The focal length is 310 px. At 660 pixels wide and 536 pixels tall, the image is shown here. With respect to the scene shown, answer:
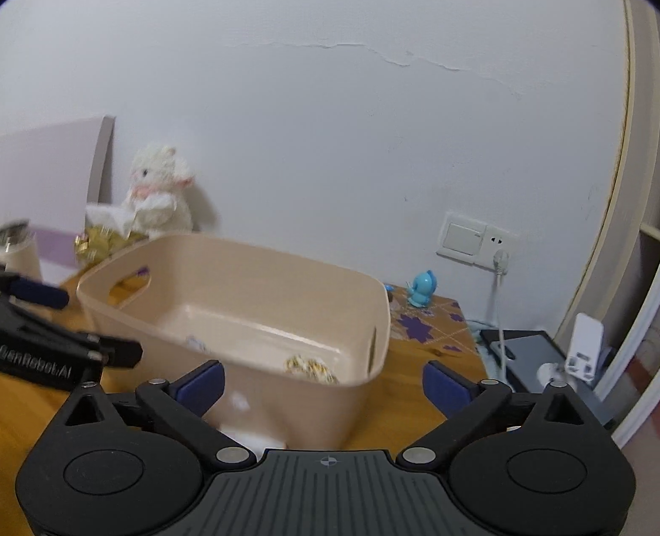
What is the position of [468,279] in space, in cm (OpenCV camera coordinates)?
(29.5, 2.0, 62.8)

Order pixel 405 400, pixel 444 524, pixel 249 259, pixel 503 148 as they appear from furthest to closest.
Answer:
pixel 503 148 → pixel 249 259 → pixel 405 400 → pixel 444 524

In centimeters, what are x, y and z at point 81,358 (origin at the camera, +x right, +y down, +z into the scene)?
(-10.4, 3.6, 9.8)

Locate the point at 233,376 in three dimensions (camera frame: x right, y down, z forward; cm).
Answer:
(-6.7, 7.4, 20.3)

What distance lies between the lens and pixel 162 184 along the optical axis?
1.725ft

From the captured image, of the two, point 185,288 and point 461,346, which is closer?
point 185,288

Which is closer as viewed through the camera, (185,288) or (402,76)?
(185,288)

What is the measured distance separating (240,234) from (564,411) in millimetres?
652

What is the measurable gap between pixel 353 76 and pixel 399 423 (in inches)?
22.22

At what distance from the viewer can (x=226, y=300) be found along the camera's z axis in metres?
0.419

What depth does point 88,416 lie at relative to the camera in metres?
0.065

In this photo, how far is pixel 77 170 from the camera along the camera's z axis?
0.556 metres

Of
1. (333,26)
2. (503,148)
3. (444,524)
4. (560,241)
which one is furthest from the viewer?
(560,241)

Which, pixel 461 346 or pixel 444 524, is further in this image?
pixel 461 346

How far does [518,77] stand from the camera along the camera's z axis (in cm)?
45.7

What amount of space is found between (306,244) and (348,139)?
22.8 cm

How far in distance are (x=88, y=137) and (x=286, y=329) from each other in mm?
666

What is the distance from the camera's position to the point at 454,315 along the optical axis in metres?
0.573

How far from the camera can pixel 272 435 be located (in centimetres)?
23.2

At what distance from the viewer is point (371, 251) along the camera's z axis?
0.635 metres

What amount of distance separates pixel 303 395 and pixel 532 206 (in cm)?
60.0

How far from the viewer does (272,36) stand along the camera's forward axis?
490mm

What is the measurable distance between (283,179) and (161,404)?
22.56 inches
